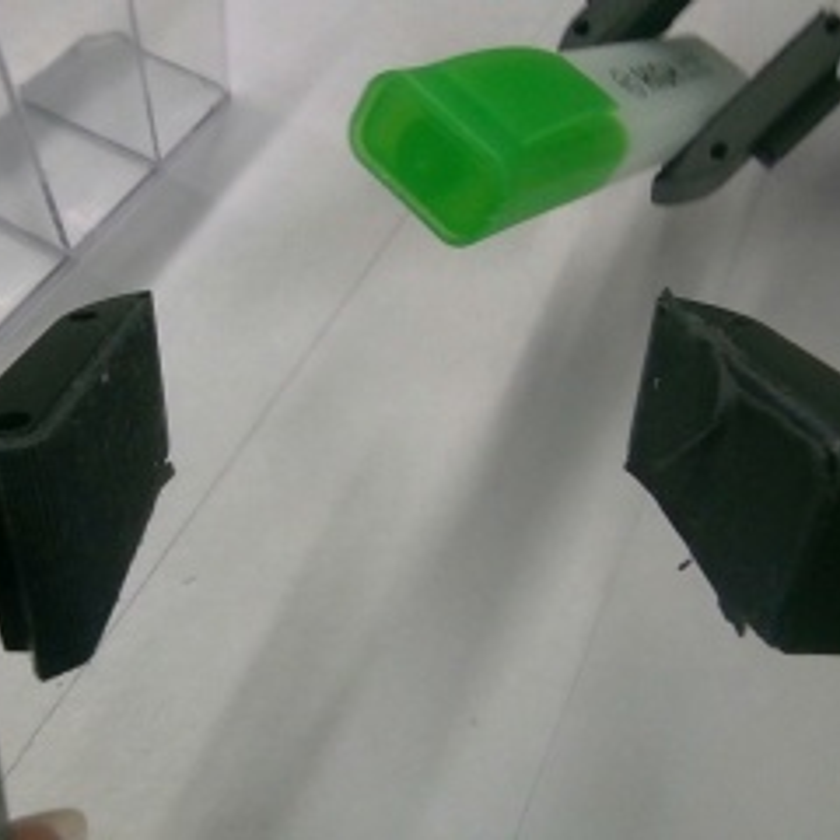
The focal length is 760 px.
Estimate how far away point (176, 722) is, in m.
0.155
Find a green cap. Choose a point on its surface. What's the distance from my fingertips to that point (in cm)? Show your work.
Where the fingertips would meet: at (383, 387), depth ≈ 10.8 cm
Green cap: at (488, 131), depth ≈ 10.4 cm
Ahead = object depth - fingertip depth = 10.4 - 10.8 = -0.4 cm
Right of the fingertips ≈ 1.4 cm
Down from the fingertips ≈ -3.5 cm
Total distance = √(ahead² + right² + down²) = √((-0.4)² + 1.4² + (-3.5)²) = 3.8 cm
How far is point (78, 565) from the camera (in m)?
0.085
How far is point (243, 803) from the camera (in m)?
0.149
